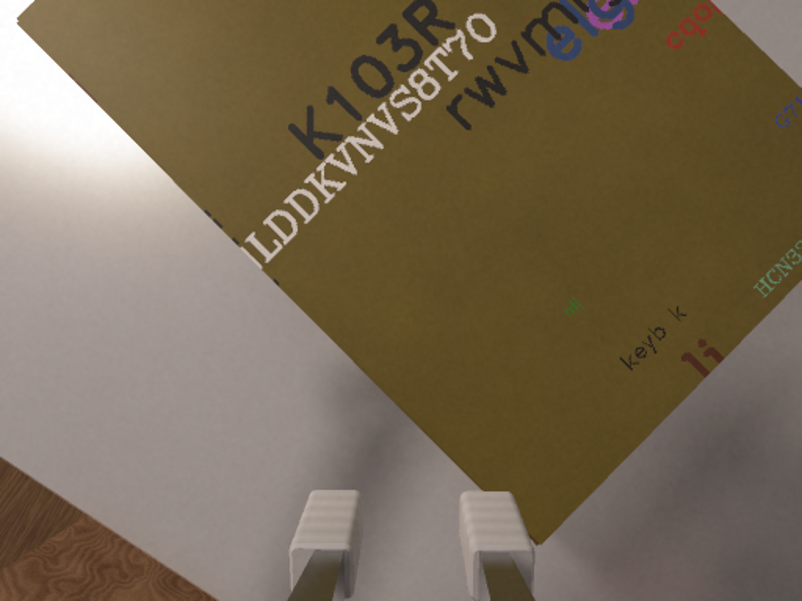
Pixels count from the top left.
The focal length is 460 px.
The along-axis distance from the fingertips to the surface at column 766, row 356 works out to 8.0 centimetres.
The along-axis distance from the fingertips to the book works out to 5.8 centimetres.
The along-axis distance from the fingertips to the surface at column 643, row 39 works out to 6.7 centimetres.
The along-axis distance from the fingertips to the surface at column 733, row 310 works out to 5.3 centimetres.
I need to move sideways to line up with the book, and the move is 1.9 centimetres to the right.
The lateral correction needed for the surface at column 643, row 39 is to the right.
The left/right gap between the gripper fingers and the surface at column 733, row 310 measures 9.1 centimetres to the right.
